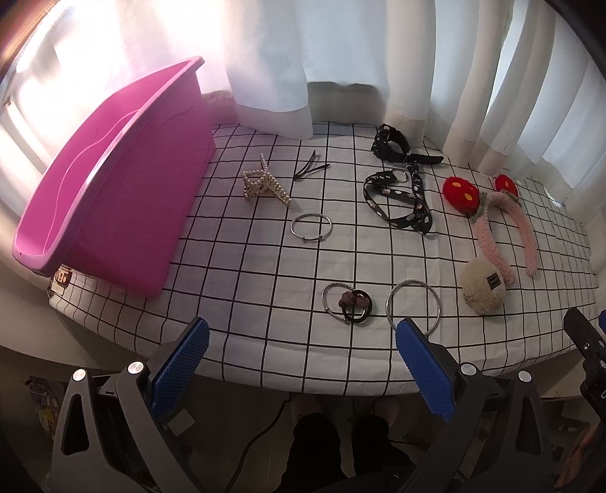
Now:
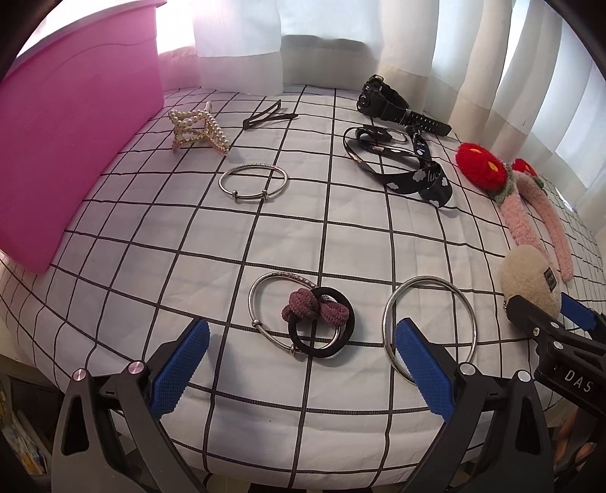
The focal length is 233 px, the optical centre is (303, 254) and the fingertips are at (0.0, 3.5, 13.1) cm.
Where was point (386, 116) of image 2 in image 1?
[392, 159]
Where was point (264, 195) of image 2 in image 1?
[320, 237]
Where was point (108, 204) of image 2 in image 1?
[206, 242]
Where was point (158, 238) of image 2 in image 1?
[261, 267]
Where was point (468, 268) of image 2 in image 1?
[438, 273]
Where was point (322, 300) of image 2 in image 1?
[357, 296]
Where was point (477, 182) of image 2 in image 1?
[457, 207]
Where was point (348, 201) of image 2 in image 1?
[368, 237]
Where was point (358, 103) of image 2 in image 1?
[372, 149]
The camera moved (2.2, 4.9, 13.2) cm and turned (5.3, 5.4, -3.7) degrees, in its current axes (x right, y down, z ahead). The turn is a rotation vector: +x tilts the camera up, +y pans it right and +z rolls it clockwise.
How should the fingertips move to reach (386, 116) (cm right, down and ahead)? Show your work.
Match in image 1: (392, 159)
Lens distortion: too large to triangulate
Depth by eye ≈ 22.1 cm
Right of the camera ≈ 9.5 cm
Down from the camera ≈ -15.8 cm
Offset = (right, down, depth) - fingertips = (9.5, -15.8, 22.1) - (0.0, 3.5, 13.1) = (9.5, -19.3, 9.0) cm
Between the fingers? no
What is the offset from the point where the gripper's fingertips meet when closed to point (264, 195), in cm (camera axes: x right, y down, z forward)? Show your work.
Match in image 1: (320, 237)
Lens distortion: small
Without the rotation = (320, 237) rotated by (-5.3, -5.4, 3.7) degrees = (298, 259)
Disparity in y = 259 - 195 = 64 px
Pixels from centre = 259 - 254 = 5 px
Depth = (focal length · move down - pixels from centre · move ahead) / disparity = (233 · 4.9 - 5 · 13.2) / 64 = (1141.7 - 66) / 64 = 1075.7 / 64 = 16.8 cm
Right of the camera = (x - centre x) · depth / focal length = (264 - 303) · 16.8 / 233 = -2.8 cm
Down from the camera = (y - centre y) · depth / focal length = (195 - 254) · 16.8 / 233 = -4.3 cm
Offset = (right, down, depth) - fingertips = (-2.8, -4.3, 16.8) - (0.0, 3.5, 13.1) = (-2.8, -7.8, 3.7) cm
Between the fingers? no
